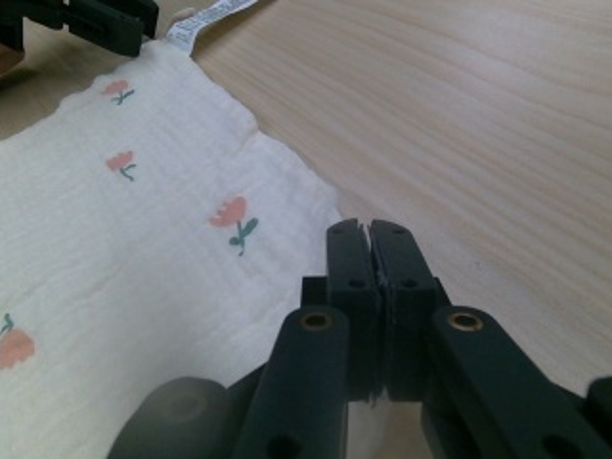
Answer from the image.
The surface at x=161, y=180 lies at roughly 20 centimeters from the camera.
The range from the camera to the surface at x=431, y=435 is 7 centimeters.
The photo places the surface at x=456, y=87 at a depth of 18 centimeters.
Of the surface at x=354, y=169 and the surface at x=25, y=228, the more remote from the camera is the surface at x=25, y=228.
The distance of the surface at x=354, y=169 from the surface at x=301, y=215 is about 3 centimeters.
In this image, the depth of the surface at x=6, y=393 is roughly 16 centimeters.
